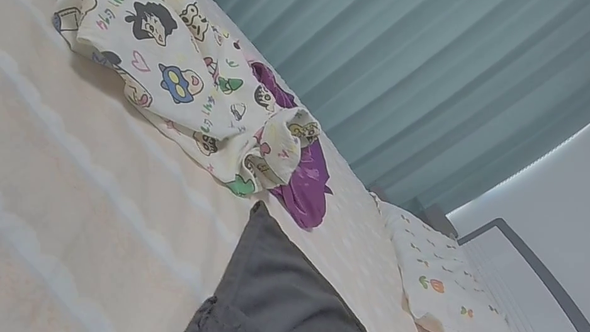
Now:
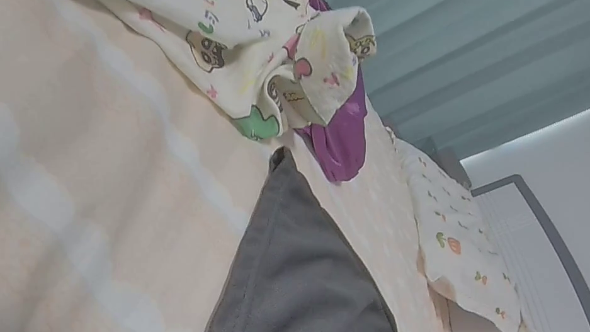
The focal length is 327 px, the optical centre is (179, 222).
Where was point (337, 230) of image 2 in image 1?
[306, 259]
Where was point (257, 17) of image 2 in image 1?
[238, 117]
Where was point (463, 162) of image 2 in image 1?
[449, 216]
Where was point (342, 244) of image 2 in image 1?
[309, 267]
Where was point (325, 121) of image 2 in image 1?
[286, 182]
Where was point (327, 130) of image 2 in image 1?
[293, 190]
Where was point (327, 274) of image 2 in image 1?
[294, 281]
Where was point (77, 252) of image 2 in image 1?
[149, 237]
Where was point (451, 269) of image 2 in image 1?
[436, 307]
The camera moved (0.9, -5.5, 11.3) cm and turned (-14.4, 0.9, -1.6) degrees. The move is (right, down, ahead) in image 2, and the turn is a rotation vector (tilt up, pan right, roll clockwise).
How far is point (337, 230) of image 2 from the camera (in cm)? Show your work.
Same point in image 1: (306, 259)
Lens distortion: too large to triangulate
Depth ≈ 24.9 cm
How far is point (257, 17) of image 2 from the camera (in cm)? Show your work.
Same point in image 1: (238, 117)
Lens distortion: too large to triangulate
Depth ≈ 23.5 cm
